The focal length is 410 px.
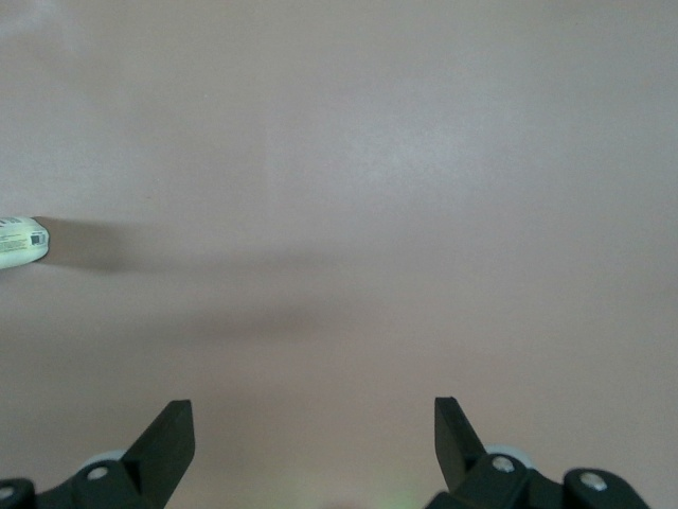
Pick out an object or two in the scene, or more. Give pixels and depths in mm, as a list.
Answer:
- table (424, 159): 625 mm
- can (21, 242): 590 mm

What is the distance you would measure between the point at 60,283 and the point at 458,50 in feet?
2.374

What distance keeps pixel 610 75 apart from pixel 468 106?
0.213m

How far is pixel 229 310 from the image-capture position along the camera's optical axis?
66.7 cm

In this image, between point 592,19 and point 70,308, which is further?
point 70,308

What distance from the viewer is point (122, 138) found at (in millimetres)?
627

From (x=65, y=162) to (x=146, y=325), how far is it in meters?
0.284

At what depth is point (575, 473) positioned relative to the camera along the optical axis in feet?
0.321

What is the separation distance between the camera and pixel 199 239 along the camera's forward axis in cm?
64.9

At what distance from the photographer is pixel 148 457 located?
4.67 inches

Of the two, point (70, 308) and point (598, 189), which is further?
point (70, 308)

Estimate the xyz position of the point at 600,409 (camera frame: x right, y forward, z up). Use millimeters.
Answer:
(435, 683, -259)

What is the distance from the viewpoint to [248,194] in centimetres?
63.7

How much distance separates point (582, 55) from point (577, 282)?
0.343 m

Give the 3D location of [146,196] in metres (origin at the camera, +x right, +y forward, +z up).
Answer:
(-0.306, 0.640, 0.093)

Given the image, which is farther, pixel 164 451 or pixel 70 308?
pixel 70 308

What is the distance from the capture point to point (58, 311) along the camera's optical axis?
2.203 feet

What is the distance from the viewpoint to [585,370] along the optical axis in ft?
2.207
